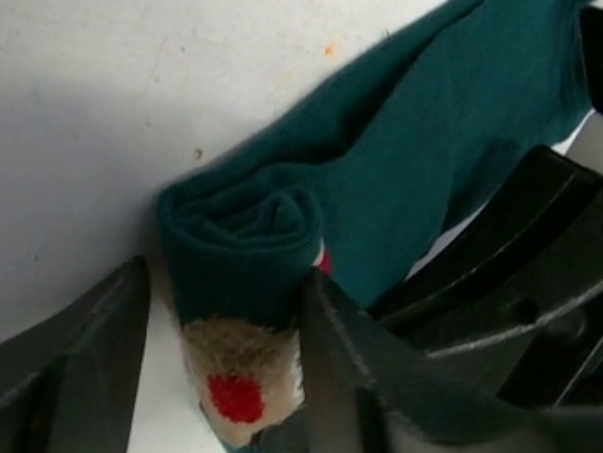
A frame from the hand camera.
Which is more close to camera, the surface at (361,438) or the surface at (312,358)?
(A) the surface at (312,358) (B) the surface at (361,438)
(B) the surface at (361,438)
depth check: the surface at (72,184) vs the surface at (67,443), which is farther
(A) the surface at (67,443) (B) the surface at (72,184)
(B) the surface at (72,184)
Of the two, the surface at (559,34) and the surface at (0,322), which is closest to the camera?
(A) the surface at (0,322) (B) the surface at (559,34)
(A) the surface at (0,322)
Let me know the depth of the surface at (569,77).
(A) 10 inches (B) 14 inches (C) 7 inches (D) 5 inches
(A) 10 inches
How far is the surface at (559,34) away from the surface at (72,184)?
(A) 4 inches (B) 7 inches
(B) 7 inches
